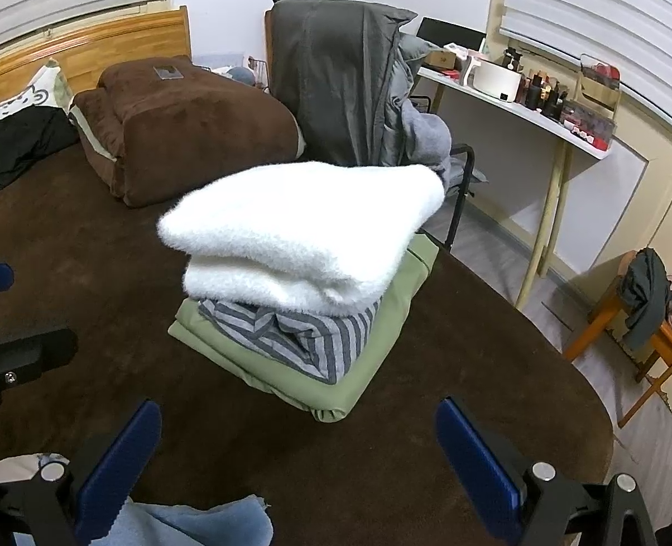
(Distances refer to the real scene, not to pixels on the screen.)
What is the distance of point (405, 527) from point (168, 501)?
0.252 m

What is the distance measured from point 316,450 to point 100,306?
376mm

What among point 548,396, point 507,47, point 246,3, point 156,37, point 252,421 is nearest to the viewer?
point 252,421

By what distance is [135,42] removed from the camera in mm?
1066

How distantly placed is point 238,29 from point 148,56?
21.16 inches

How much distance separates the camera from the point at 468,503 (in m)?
0.312

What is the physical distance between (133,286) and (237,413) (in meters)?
0.274

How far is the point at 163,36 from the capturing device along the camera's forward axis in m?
1.143

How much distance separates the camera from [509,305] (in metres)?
0.569

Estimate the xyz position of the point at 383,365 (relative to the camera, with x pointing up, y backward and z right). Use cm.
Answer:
(-12.1, -44.0, 6.4)

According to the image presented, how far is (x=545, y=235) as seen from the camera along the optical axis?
1.476m

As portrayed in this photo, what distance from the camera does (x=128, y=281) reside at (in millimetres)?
477

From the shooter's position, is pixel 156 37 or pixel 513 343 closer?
pixel 513 343

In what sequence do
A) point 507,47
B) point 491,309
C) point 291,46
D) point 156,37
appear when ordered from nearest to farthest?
point 491,309 → point 291,46 → point 156,37 → point 507,47

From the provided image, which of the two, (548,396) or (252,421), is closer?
(252,421)

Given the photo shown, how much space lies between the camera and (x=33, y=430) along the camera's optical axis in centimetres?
26.7

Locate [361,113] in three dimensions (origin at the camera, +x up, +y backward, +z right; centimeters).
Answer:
(34.9, -69.8, 6.4)

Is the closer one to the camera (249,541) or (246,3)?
(249,541)

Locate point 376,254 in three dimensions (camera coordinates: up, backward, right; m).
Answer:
(0.018, -0.346, 0.041)

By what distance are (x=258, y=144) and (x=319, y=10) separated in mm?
367

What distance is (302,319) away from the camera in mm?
361

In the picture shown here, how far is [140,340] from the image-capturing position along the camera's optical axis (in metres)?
0.404

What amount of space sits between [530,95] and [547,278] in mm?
1063
